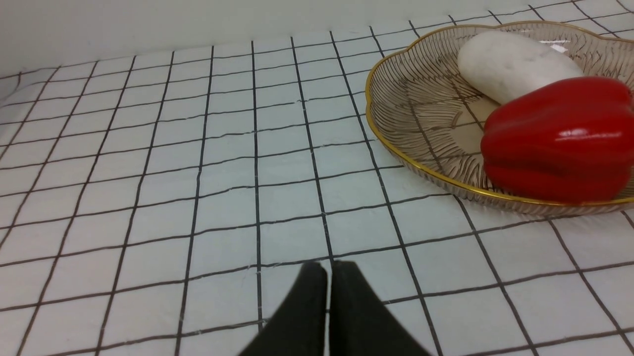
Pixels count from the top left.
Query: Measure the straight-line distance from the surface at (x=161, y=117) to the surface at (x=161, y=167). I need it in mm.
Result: 78
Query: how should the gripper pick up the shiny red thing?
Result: close slowly around its sides with a light, even grip, since its surface looks smooth and could slip.
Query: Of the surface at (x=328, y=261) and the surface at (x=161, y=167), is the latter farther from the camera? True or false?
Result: true
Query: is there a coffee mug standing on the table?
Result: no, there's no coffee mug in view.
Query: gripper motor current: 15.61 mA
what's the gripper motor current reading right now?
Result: the gripper motor current is 15.61 mA.
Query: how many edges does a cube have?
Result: a cube has 12 edges.
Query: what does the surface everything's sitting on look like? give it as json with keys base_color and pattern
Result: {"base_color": "white", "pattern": "grid of dark lines"}
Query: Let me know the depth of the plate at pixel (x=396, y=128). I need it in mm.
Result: 356
